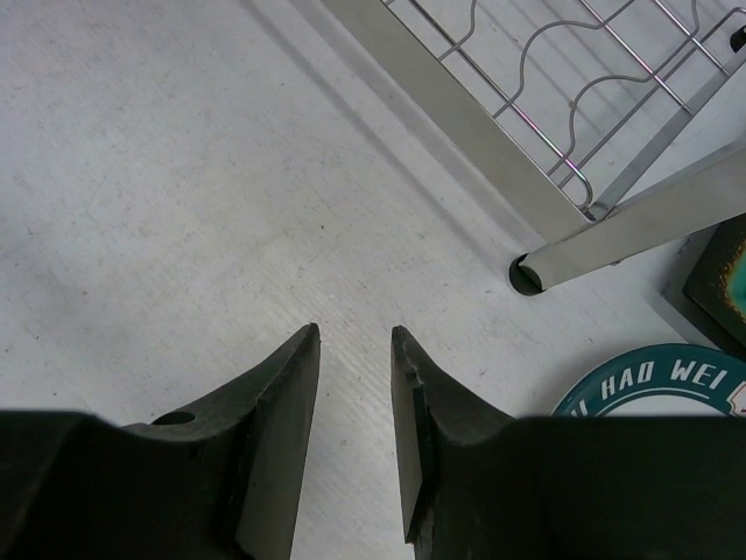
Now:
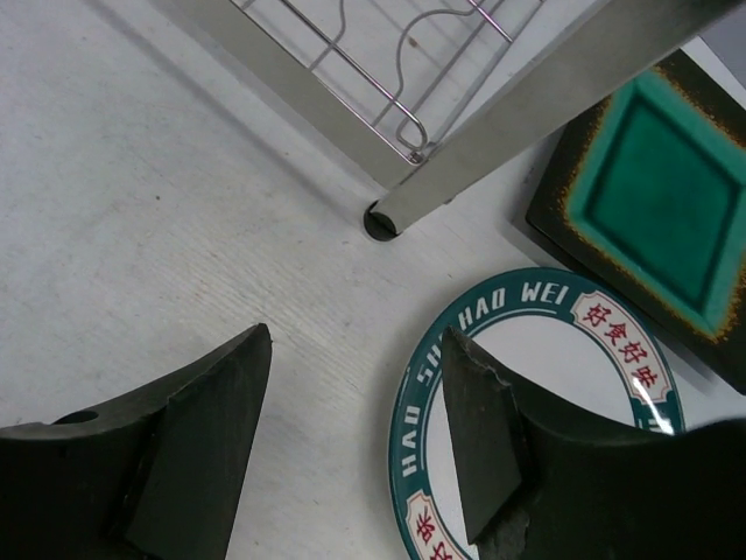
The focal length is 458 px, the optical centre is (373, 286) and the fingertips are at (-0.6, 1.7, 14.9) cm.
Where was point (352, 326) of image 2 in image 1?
[486, 376]
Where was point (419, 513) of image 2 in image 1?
out of view
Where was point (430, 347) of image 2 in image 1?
[570, 411]
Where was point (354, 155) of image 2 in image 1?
[519, 206]
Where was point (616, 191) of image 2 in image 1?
out of view
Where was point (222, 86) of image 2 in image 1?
[391, 133]
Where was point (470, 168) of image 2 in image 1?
[658, 231]
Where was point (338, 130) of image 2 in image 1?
[513, 180]
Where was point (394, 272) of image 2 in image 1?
[534, 328]
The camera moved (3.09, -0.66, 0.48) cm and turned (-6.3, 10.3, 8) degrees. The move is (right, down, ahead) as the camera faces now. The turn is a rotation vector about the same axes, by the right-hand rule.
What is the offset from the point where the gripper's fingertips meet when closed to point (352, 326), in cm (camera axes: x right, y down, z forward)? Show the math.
In image 1: (486, 376)
Lens distortion: small
With the camera's turn undone = (486, 376) rotated by (6.3, -10.3, -8) degrees = (408, 313)
Parallax in x = 408 − 352 = 56 px
Pixels from centre = 408 − 373 = 35 px
Depth = (focal length × move right − pixels from centre × move ahead) ÷ parallax = (458 × 3.09 − 35 × 0.48) ÷ 56 = (1415.22 − 16.8) ÷ 56 = 1398.42 ÷ 56 = 25.0 cm
Right of the camera = (x − centre x) × depth ÷ focal length = (352 − 373) × 25.0 ÷ 458 = -1.1 cm
Down from the camera = (y − centre y) × depth ÷ focal length = (326 − 286) × 25.0 ÷ 458 = 2.2 cm
From the fingertips = (right, down, depth) − fingertips = (-1.1, 2.2, 25.0) − (-0.6, 1.7, 14.9) = (-0.5, 0.5, 10.1) cm
Is that point where the fingertips would close? no
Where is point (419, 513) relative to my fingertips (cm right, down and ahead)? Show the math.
In image 1: out of view, so can't triangulate
Depth ≈ 22.7 cm
Right of the camera = (x − centre x) × depth ÷ focal length = (419 − 373) × 22.7 ÷ 458 = 2.3 cm
Down from the camera = (y − centre y) × depth ÷ focal length = (513 − 286) × 22.7 ÷ 458 = 11.3 cm
From the fingertips = (right, down, depth) − fingertips = (2.3, 11.3, 22.7) − (-0.6, 1.7, 14.9) = (2.9, 9.6, 7.8) cm
Is that point where the fingertips would close? no
